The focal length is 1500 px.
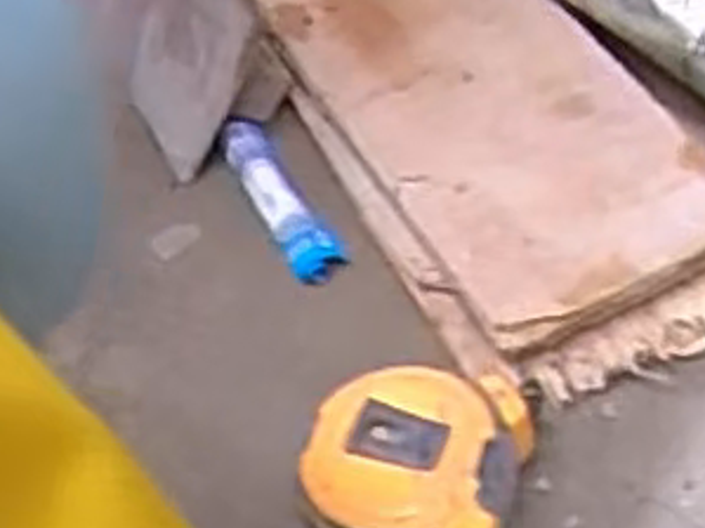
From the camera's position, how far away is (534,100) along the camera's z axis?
2.097 ft

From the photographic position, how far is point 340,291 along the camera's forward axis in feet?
2.080

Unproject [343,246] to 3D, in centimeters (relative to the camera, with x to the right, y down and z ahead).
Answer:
(-0.4, -0.7, 63.2)

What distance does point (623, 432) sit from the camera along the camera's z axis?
56.2 cm

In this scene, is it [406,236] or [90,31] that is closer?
[406,236]

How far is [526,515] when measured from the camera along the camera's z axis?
0.542m

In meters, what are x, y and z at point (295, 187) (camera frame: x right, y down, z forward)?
(-0.025, -0.034, 0.668)

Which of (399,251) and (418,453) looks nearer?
(418,453)

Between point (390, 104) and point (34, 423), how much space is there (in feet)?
1.640

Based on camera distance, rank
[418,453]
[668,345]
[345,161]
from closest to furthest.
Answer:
[418,453] < [668,345] < [345,161]

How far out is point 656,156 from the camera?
1.983ft

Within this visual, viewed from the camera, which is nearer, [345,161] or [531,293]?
[531,293]

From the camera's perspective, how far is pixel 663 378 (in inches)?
22.54

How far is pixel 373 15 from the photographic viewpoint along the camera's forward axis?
67.8 cm

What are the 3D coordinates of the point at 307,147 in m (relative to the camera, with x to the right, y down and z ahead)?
(-0.020, -0.052, 0.671)

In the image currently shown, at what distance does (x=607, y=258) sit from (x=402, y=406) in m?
0.104

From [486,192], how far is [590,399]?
0.325ft

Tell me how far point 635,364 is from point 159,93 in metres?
0.257

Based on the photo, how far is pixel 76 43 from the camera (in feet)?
2.302

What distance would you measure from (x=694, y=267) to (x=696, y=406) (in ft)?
0.177

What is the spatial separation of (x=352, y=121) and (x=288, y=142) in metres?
0.040

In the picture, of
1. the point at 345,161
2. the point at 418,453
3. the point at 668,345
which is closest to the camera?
the point at 418,453

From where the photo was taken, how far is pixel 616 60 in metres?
0.646
